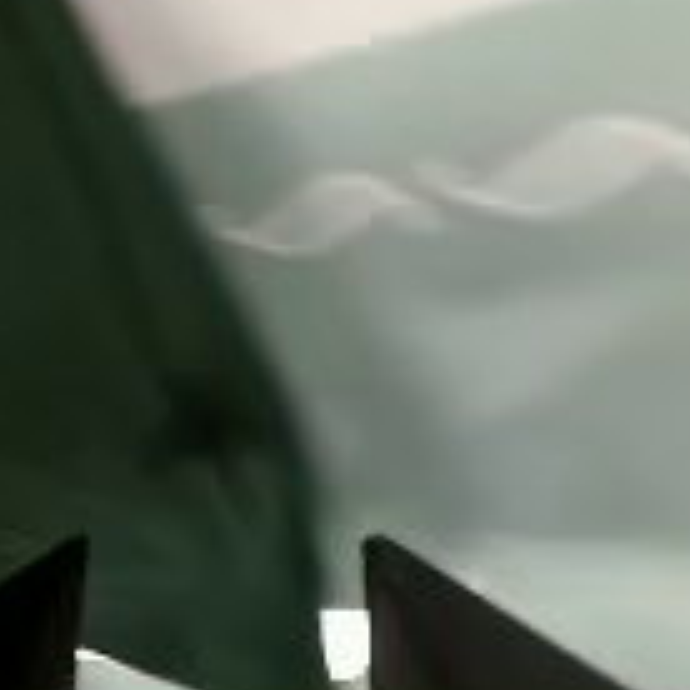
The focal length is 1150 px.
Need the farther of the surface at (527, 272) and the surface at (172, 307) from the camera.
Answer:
The surface at (172, 307) is farther.
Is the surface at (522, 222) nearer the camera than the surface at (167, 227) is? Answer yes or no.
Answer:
yes
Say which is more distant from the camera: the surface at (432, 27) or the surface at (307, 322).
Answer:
The farther one is the surface at (307, 322).
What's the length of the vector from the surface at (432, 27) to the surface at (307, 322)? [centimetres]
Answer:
Best guess: 5 centimeters.
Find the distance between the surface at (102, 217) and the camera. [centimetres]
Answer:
I'd estimate 18 centimeters.
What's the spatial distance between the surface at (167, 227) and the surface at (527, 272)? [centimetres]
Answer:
Close to 6 centimeters.
